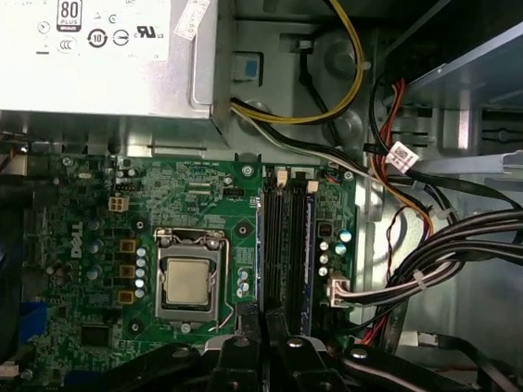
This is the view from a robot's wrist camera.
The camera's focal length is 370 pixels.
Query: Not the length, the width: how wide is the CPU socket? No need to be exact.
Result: About 4 cm
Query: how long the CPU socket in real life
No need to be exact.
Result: About 7 cm
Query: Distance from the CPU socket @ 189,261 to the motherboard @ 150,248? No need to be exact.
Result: About 3 cm
